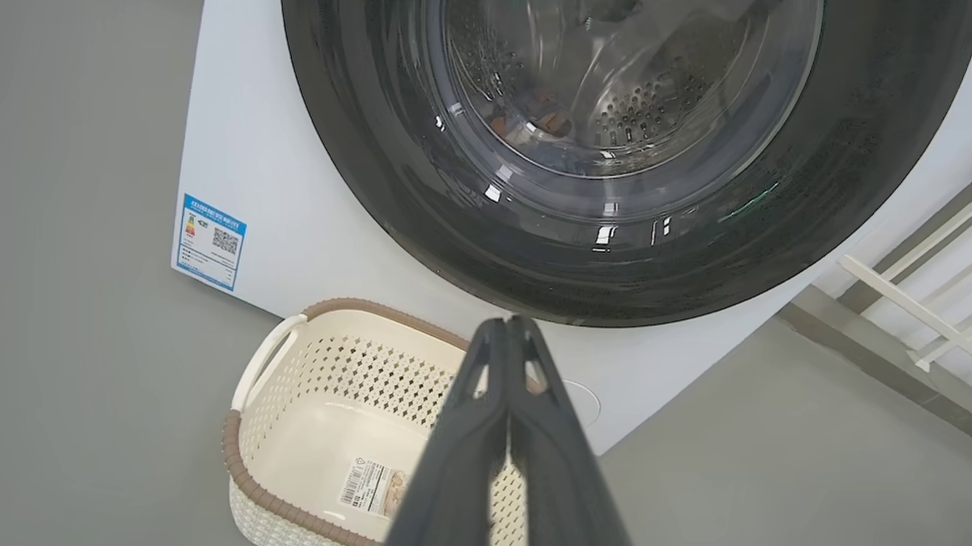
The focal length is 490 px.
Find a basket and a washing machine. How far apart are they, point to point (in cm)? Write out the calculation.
Basket: pixel (351, 367), depth ≈ 54.1 cm
Washing machine: pixel (568, 110), depth ≈ 44.3 cm
Offset across the image ≈ 34.6 cm
Depth offset = 54.1 − 44.3 = 9.8 cm
Straight-line distance = √(offset across the image² + depth offset²) = √(34.6² + 9.8²) = 36.0 cm
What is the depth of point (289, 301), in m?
0.558
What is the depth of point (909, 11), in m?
0.309
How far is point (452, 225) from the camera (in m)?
0.437
